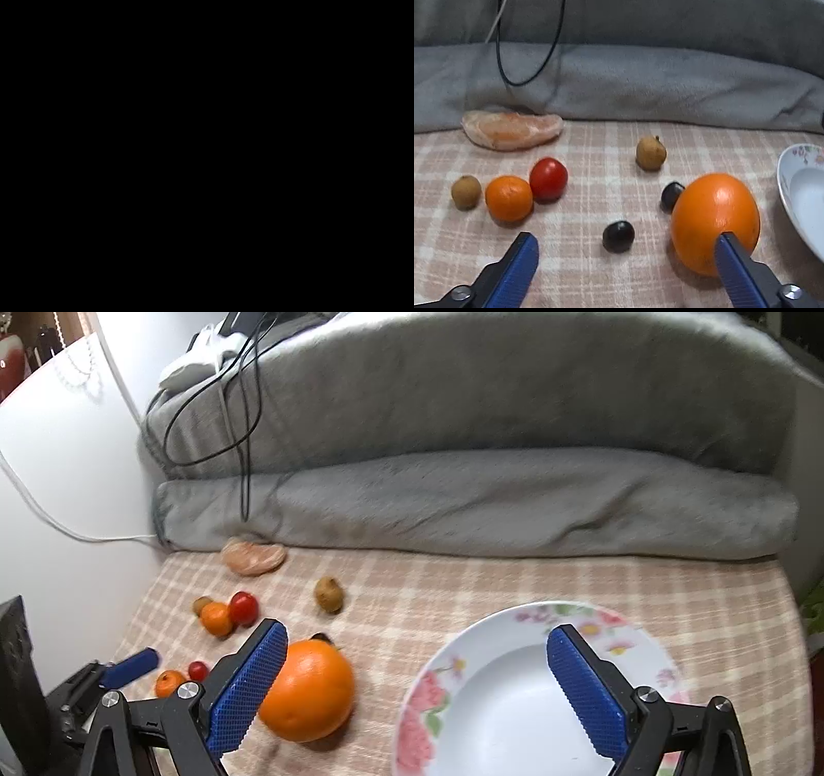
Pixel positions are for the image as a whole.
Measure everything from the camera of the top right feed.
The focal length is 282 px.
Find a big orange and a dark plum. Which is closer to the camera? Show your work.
Big orange: pixel (714, 220), depth ~ 16.4 cm
Dark plum: pixel (618, 235), depth ~ 19.0 cm
Compare the depths: 16.4 < 19.0
Closer: big orange
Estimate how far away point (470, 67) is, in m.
0.253
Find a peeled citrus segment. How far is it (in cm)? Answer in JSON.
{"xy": [511, 129], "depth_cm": 23.9}
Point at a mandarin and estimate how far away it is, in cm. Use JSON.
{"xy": [509, 197], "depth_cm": 18.6}
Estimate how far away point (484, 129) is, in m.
0.234
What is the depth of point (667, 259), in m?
0.199
